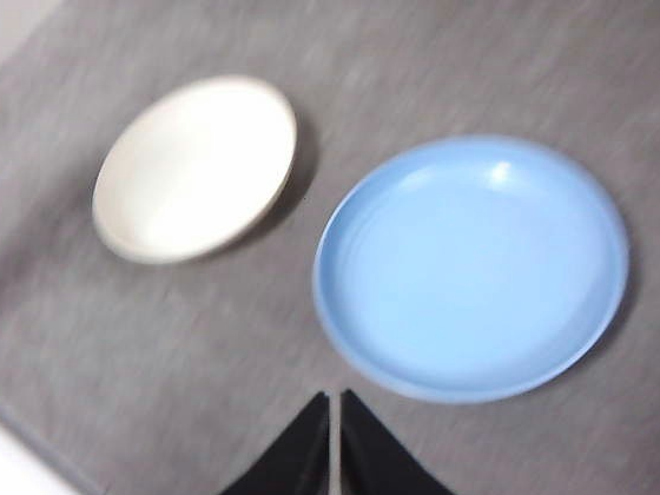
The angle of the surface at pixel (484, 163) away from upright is 48°.
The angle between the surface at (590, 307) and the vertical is 47°.
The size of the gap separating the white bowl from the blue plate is 62 millimetres.
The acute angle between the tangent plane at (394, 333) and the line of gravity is 88°.
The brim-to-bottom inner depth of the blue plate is 21 millimetres.
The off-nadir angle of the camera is 36°.
